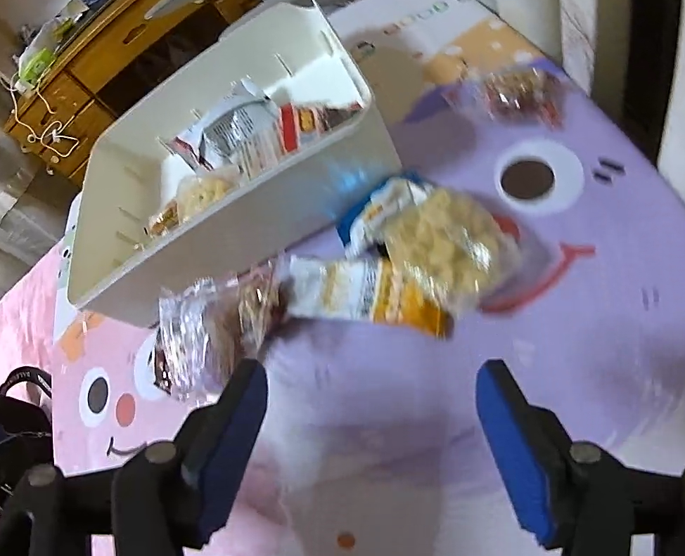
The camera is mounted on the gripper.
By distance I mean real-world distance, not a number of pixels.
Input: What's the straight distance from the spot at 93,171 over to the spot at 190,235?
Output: 9.5 inches
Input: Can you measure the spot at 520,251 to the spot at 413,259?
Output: 3.0 inches
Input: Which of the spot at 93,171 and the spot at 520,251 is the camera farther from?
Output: the spot at 93,171
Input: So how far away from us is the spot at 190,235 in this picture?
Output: 11.7 inches
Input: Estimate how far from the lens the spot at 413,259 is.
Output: 10.1 inches
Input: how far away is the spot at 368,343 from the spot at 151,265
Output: 6.9 inches
